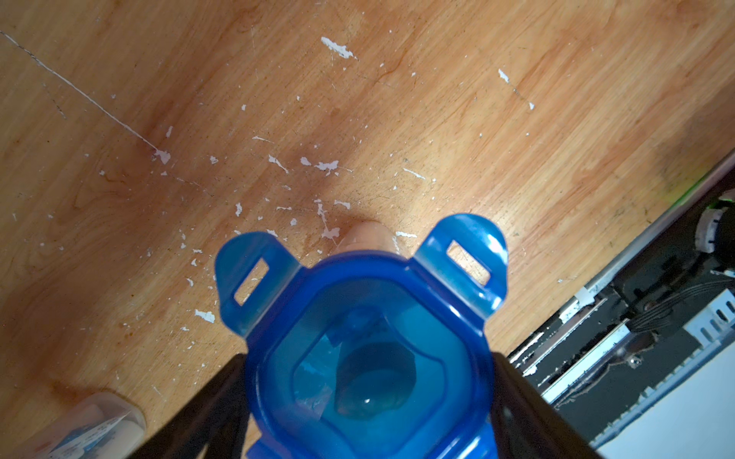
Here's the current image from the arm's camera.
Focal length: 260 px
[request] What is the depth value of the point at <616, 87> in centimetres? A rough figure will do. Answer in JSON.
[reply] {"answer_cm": 21}
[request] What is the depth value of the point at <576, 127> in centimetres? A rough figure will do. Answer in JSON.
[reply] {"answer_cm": 22}
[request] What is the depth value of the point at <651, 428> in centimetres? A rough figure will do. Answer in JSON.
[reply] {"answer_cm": 25}
